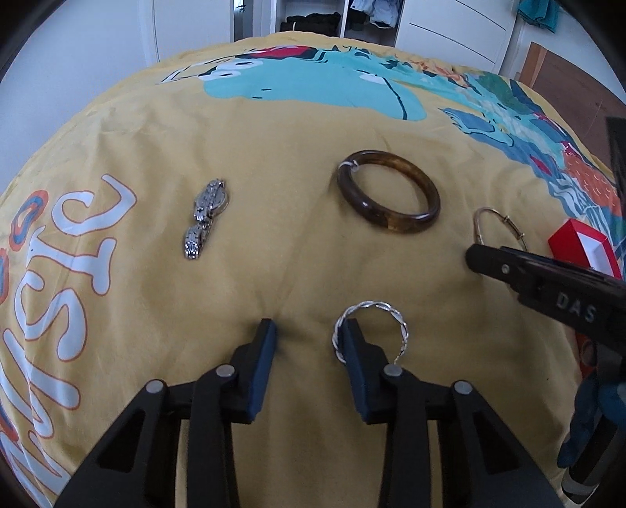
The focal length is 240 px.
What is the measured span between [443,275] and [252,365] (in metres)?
0.113

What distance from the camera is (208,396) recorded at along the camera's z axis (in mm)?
62

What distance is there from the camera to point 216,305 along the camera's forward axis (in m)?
0.106

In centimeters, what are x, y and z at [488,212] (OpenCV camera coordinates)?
(15.4, -4.4, 16.2)

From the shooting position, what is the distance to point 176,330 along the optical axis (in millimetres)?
96

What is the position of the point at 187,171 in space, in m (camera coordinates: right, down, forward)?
(-0.091, -0.069, 0.153)

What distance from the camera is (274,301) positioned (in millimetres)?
109

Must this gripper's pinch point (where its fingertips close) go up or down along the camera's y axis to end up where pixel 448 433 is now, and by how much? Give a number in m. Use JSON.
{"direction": "down", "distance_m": 0.020}

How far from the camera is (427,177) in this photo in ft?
0.523

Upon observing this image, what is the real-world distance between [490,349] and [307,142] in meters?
0.190

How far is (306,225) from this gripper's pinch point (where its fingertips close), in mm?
56

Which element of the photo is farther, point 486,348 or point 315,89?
point 315,89

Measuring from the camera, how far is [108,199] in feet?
0.422

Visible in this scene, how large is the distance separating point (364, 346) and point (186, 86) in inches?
15.67

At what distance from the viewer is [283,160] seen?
0.158m

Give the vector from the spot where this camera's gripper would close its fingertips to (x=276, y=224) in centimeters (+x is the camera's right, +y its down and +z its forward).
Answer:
(-1.8, -5.6, 0.1)

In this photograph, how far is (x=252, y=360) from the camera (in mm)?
81

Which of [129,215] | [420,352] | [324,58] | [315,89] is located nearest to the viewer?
[420,352]

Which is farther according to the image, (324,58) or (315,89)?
(324,58)

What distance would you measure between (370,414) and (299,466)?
0.043 m

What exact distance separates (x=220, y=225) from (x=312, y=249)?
0.055 m

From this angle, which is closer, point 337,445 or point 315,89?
point 337,445

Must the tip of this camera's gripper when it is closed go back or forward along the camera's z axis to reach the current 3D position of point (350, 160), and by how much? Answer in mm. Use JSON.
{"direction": "forward", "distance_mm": 25}

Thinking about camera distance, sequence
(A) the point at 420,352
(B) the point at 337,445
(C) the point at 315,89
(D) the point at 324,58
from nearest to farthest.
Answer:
(B) the point at 337,445, (A) the point at 420,352, (C) the point at 315,89, (D) the point at 324,58

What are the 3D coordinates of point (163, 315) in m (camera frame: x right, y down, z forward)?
(-0.071, 0.025, 0.099)

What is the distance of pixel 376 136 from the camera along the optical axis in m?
0.186
